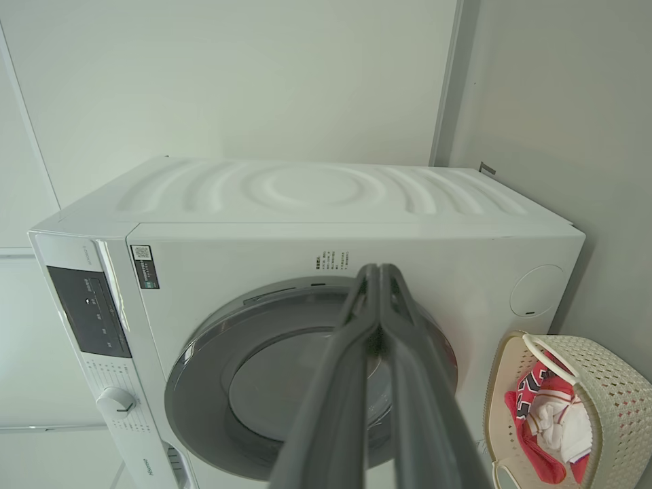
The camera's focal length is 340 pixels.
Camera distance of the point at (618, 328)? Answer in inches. Maybe 17.1 in.
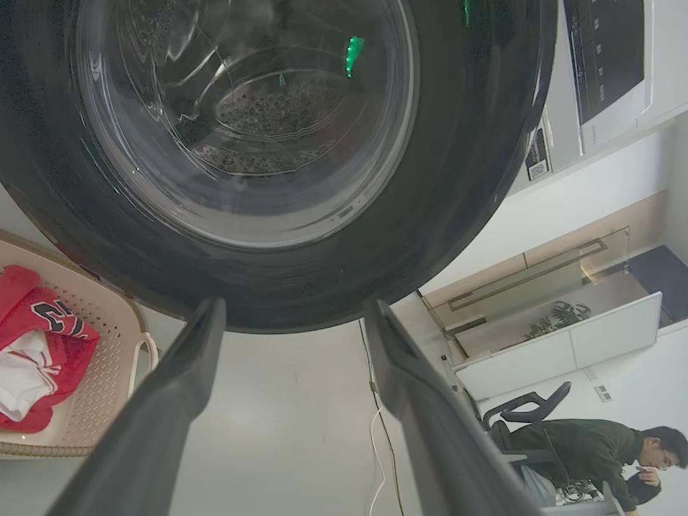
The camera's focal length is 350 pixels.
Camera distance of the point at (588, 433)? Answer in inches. Maybe 72.2 in.
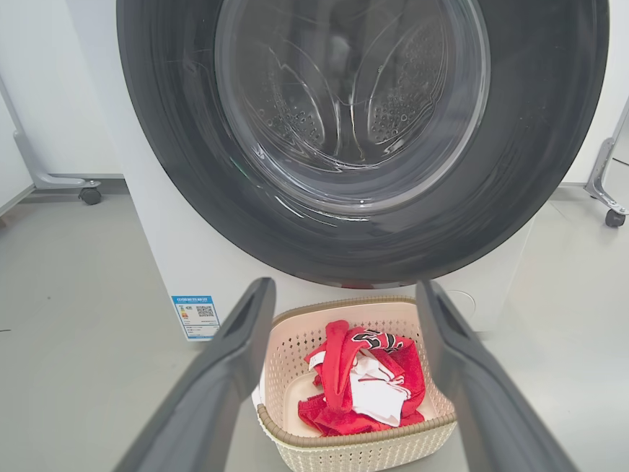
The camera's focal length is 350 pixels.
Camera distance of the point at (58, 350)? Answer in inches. Maybe 22.5 in.
